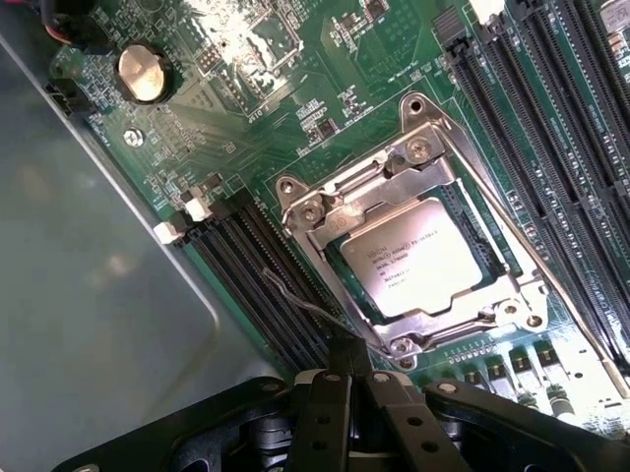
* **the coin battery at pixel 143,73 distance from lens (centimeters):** 14.4
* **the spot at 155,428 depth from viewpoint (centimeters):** 8.4
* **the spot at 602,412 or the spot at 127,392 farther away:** spot at 602,412
